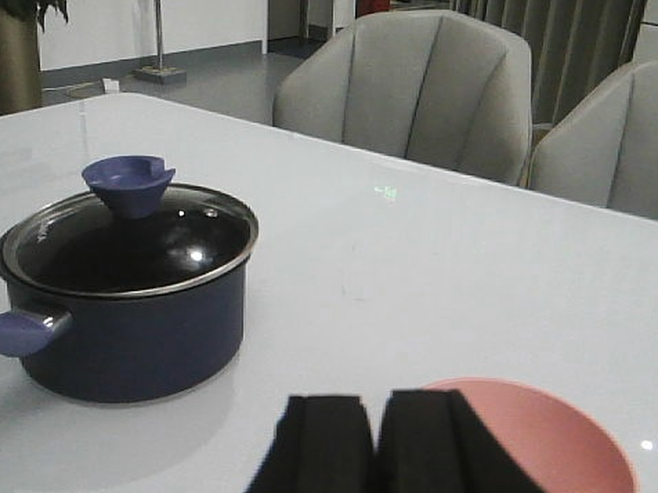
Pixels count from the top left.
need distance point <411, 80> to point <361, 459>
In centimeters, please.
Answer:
About 122.8 centimeters.
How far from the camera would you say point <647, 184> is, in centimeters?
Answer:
Its depth is about 107.4 centimeters.
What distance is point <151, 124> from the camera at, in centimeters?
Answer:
Roughly 104.6 centimeters from the viewpoint.
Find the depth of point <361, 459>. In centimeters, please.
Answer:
Roughly 9.2 centimeters.
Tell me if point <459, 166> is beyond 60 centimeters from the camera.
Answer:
yes
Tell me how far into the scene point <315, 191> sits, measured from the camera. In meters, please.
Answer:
The depth is 0.850 meters.
